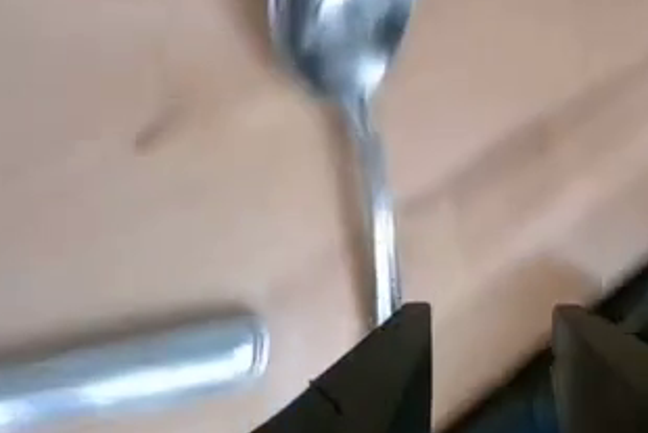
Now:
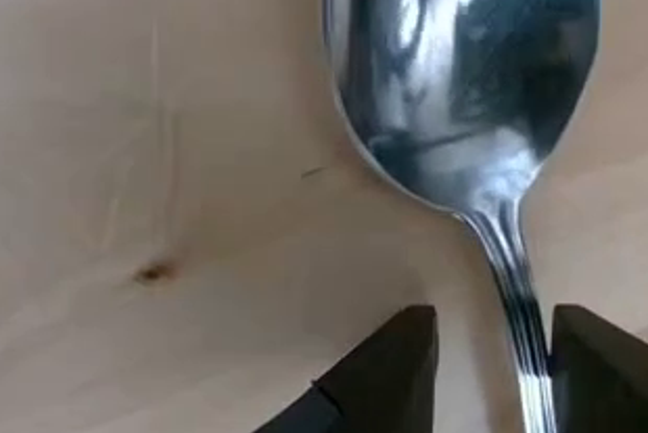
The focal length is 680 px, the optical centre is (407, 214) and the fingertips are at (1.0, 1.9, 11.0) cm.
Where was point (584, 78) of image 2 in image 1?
[406, 24]
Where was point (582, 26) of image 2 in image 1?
out of view
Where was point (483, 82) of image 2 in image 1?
[357, 25]
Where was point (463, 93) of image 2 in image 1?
[340, 25]
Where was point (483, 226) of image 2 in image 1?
[350, 110]
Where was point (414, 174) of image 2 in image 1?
[318, 80]
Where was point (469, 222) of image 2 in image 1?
[345, 111]
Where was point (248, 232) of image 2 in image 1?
[209, 110]
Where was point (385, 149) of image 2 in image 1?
[298, 59]
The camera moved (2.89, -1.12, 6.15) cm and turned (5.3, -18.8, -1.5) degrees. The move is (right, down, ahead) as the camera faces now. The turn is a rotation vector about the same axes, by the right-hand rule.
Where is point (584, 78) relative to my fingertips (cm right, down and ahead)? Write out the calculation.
In image 1: (406, 24)
Lens distortion: small
Corrected for the turn = (406, 24) rotated by (-5.3, 18.8, 1.5) degrees = (639, 85)
Shift in x = 639 - 584 = 55 px
Pixels from centre = 639 - 407 = 232 px
Depth = (focal length * move right - pixels from centre * move ahead) / shift = (680 * 2.89 - 232 * 6.15) / 55 = (1965.2 - 1426.8) / 55 = 538.4 / 55 = 9.8 cm
Right of the camera = (x - centre x) * depth / focal length = (584 - 407) * 9.8 / 680 = 2.6 cm
Down from the camera = (y - centre y) * depth / focal length = (78 - 214) * 9.8 / 680 = -2.0 cm
Offset = (right, down, depth) - fingertips = (2.6, -2.0, 9.8) - (1.0, 1.9, 11.0) = (1.6, -3.9, -1.2) cm
Between the fingers? no
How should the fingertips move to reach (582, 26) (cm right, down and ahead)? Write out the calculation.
In image 1: out of view, so can't triangulate
Depth by eye ~ 9.3 cm
Right of the camera = (x - centre x) * depth / focal length = (582 - 407) * 9.3 / 680 = 2.4 cm
Down from the camera = (y - centre y) * depth / focal length = (26 - 214) * 9.3 / 680 = -2.6 cm
Offset = (right, down, depth) - fingertips = (2.4, -2.6, 9.3) - (1.0, 1.9, 11.0) = (1.4, -4.5, -1.7) cm
Between the fingers? no
